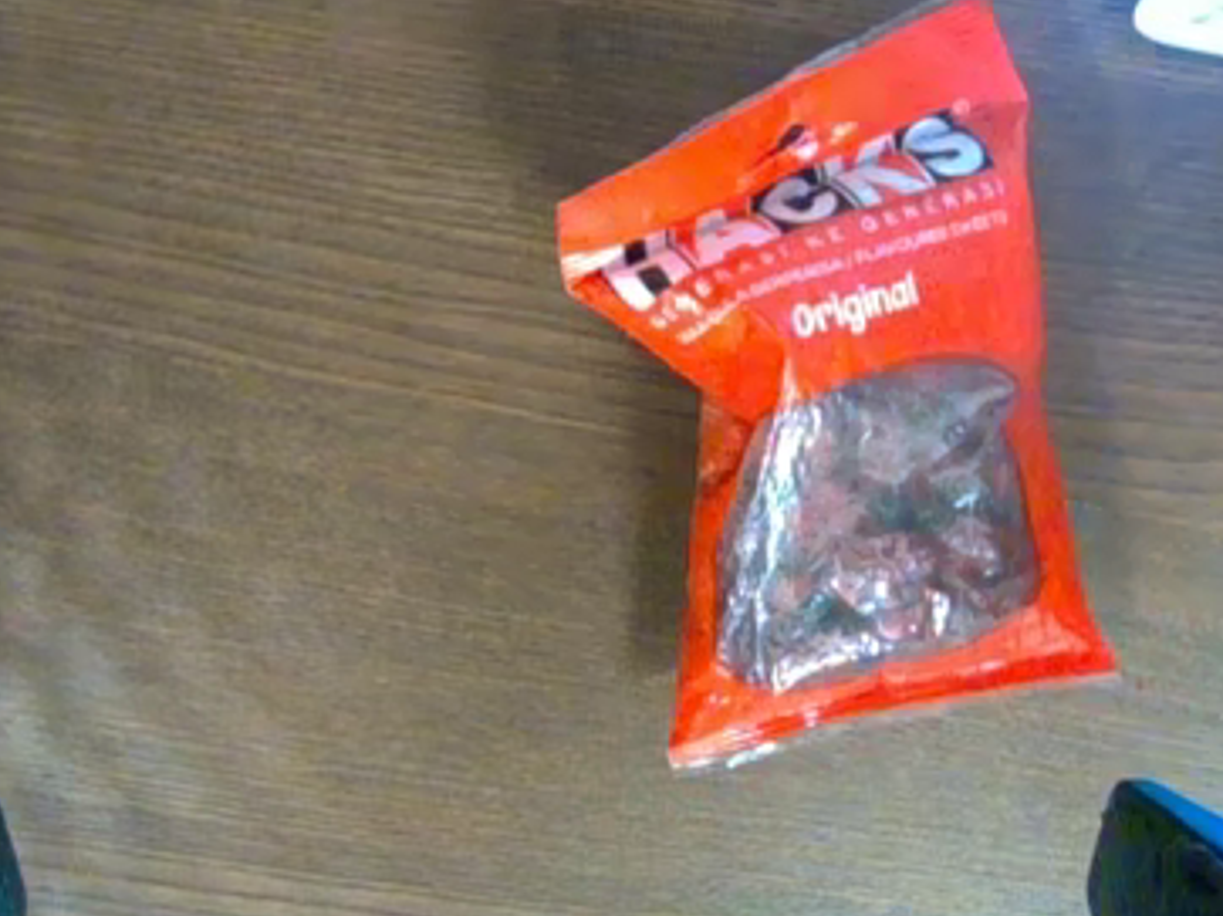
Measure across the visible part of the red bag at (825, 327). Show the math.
True size ~ 14.4 cm
Endpoints: (773, 88), (909, 705)
Size in pixels = sqrt((909 - 773)**2 + (705 - 88)**2) = 632 px
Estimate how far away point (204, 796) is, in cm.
30.4
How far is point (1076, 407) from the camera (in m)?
0.28
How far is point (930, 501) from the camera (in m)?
0.24
